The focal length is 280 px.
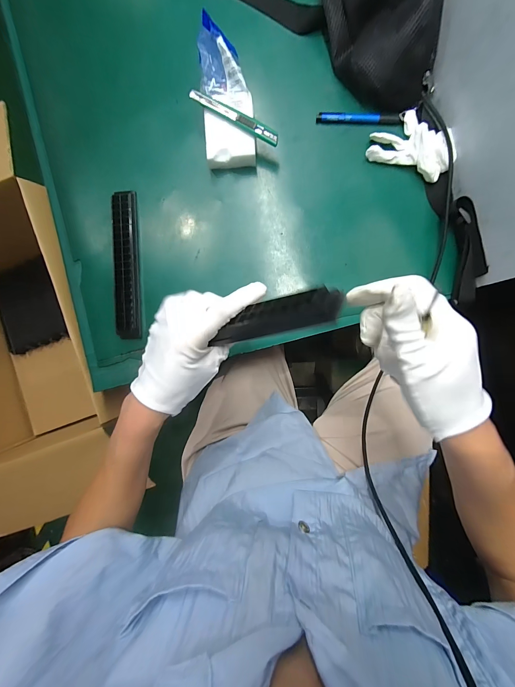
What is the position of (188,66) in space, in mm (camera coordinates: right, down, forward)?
(-106, -428, 433)

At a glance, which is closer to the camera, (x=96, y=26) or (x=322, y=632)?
(x=322, y=632)

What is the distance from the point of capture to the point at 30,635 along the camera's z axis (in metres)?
0.200

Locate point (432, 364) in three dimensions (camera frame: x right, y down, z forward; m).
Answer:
(0.117, 0.014, 0.188)

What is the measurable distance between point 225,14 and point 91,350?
56.2 centimetres

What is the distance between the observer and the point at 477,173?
0.354 m

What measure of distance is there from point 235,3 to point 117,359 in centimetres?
57.9

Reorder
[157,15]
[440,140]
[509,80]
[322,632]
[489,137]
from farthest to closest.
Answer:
[157,15] → [440,140] → [489,137] → [509,80] → [322,632]

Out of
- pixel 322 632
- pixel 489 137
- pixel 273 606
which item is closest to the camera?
pixel 322 632

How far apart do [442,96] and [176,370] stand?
507 millimetres

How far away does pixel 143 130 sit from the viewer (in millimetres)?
437

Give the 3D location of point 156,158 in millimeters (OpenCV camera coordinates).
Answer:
(-159, -292, 442)

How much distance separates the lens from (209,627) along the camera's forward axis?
0.184 m

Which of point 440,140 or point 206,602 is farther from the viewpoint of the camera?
point 440,140

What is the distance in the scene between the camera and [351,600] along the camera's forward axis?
0.681ft

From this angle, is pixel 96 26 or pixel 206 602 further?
pixel 96 26

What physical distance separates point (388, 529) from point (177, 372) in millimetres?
301

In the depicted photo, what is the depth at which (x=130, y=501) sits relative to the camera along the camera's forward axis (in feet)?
1.000

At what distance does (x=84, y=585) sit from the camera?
240mm

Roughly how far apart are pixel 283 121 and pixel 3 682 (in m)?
0.632

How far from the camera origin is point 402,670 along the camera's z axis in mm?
171

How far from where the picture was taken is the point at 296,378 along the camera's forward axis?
1.172 m

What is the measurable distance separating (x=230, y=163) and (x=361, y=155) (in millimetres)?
194
